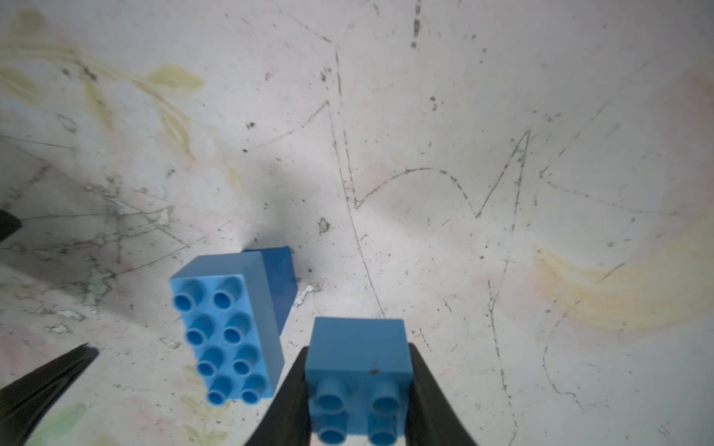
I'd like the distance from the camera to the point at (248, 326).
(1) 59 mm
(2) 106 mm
2
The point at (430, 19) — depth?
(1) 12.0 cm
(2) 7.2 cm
1
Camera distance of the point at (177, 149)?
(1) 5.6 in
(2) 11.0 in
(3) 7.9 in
1
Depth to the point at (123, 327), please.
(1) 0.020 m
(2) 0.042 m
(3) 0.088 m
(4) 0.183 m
4
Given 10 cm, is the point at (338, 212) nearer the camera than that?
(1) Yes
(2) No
2
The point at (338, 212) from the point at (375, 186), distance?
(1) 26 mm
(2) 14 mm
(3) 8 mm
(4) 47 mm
1
